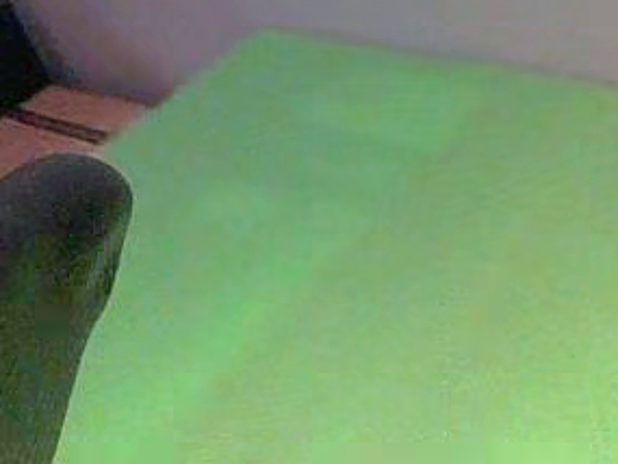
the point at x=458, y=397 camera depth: 391 millimeters
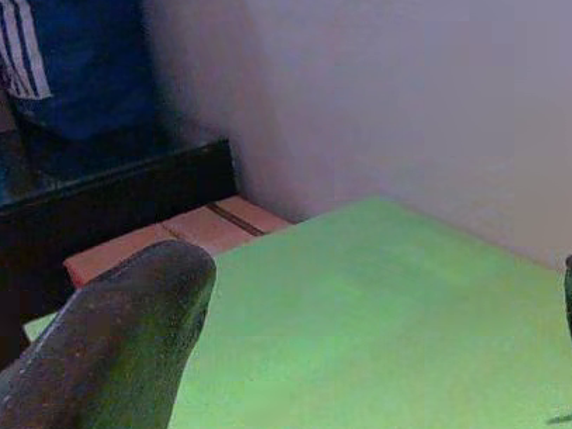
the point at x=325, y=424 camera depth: 409 millimeters
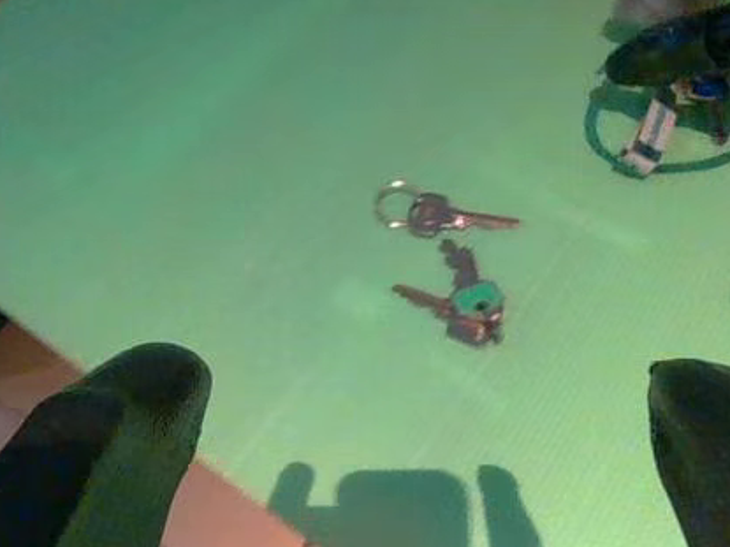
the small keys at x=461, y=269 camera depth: 313 millimeters
